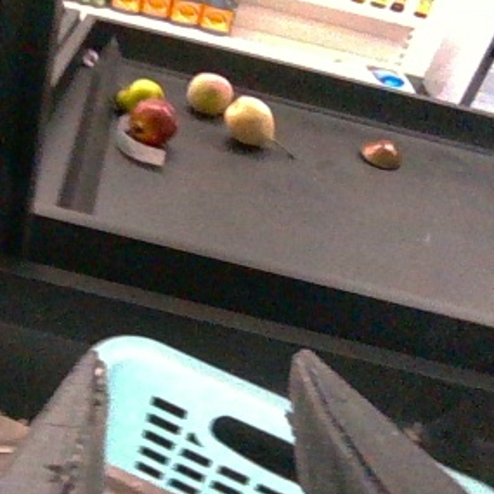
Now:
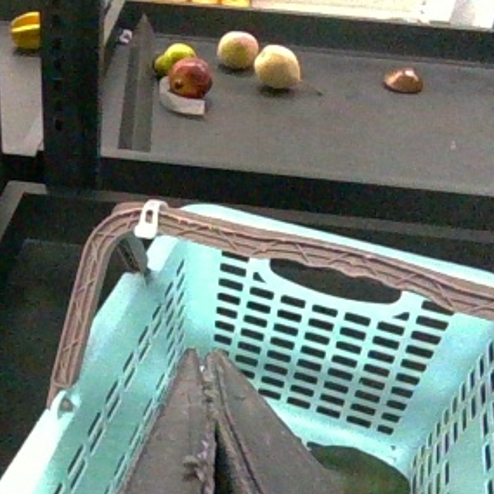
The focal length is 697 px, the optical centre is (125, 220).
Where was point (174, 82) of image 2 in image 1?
[134, 124]
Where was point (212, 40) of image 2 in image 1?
[183, 76]
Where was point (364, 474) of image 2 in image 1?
out of view
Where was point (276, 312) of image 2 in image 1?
[211, 483]
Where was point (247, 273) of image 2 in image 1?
[180, 431]
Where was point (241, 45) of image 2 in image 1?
[214, 90]
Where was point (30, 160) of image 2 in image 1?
out of view
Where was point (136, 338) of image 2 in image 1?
out of view
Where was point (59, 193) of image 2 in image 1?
out of view
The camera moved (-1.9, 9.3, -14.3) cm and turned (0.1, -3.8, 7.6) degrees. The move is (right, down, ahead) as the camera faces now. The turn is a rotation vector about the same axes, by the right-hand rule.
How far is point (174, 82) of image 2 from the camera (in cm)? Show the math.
In image 1: (134, 124)
Lens distortion: small
With the camera's turn undone = (134, 124) rotated by (-0.1, 3.8, -7.6) degrees = (167, 122)
Disparity in y = 122 - 82 = 40 px
Pixels from centre = 122 - 220 = -98 px
Depth = (focal length × move down - pixels from centre × move ahead) / disparity = (697 × 9.3 - (-98) × (-14.3)) / 40 = (6482.1 - 1401.4) / 40 = 5080.7 / 40 = 127.0 cm
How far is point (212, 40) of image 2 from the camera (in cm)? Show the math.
In image 1: (183, 76)
Lens distortion: small
With the camera's turn undone = (183, 76) rotated by (-0.1, 3.8, -7.6) degrees = (210, 67)
Disparity in y = 67 - 40 = 27 px
Pixels from centre = 67 - 220 = -153 px
Depth = (focal length × move down - pixels from centre × move ahead) / disparity = (697 × 9.3 - (-153) × (-14.3)) / 27 = (6482.1 - 2187.9) / 27 = 4294.2 / 27 = 159.0 cm
